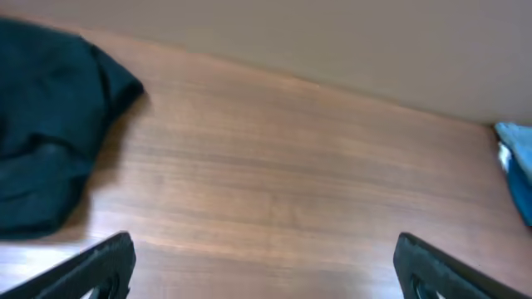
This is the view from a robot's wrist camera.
Looking down the gripper's axis, the fingertips are behind the black garment at (50, 124) by 22.4 cm.
The lateral correction needed for the black garment at (50, 124) is to the left.
